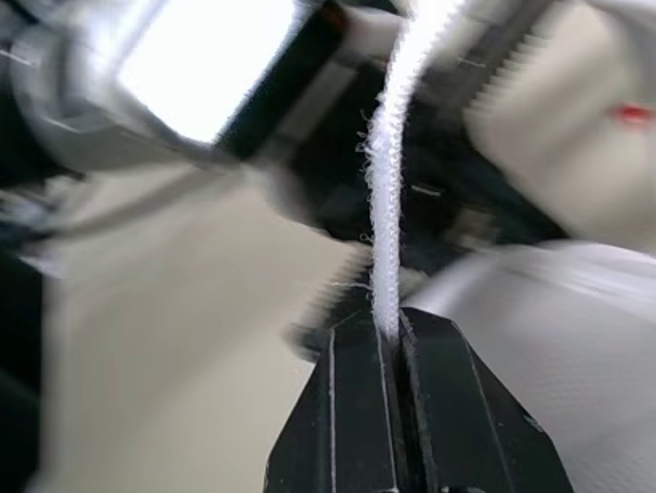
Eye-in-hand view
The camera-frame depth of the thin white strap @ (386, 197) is 3 inches.
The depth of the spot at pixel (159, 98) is 4 inches.
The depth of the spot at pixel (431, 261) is 6 inches.
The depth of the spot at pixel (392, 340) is 3 inches.
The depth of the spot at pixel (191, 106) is 4 inches.
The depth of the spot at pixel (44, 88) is 9 inches.
